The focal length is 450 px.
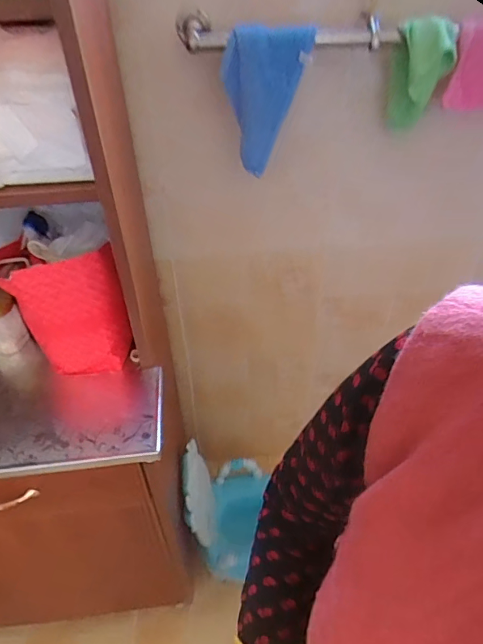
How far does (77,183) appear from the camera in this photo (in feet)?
1.91

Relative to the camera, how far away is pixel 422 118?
754mm

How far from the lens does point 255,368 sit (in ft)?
4.26

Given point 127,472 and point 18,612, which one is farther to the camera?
point 18,612

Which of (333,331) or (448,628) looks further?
(333,331)

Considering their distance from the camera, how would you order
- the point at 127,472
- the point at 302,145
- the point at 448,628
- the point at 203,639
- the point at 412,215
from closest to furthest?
the point at 448,628
the point at 127,472
the point at 302,145
the point at 412,215
the point at 203,639

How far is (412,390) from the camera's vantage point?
0.760ft

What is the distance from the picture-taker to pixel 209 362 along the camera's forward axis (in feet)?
4.12

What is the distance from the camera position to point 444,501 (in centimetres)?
21.6

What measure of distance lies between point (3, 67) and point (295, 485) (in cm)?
52.7

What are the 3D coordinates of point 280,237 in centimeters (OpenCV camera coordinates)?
(9.8, -20.9, 112.2)

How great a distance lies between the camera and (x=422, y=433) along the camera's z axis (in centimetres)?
22.6

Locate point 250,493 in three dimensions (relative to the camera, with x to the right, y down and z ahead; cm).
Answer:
(2.6, 50.8, 133.8)

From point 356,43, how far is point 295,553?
0.70 meters

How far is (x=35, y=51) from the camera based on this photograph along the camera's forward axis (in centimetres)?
48.4

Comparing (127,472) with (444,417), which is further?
(127,472)

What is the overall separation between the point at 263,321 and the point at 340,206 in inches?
13.79

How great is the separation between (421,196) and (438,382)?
2.741ft

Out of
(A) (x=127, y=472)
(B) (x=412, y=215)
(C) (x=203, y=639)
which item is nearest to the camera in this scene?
(A) (x=127, y=472)

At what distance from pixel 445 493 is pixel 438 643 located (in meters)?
0.07

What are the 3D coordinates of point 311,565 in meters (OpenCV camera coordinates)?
(0.062, 0.216, 0.400)

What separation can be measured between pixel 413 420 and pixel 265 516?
0.824ft

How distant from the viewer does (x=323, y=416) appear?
13.02 inches
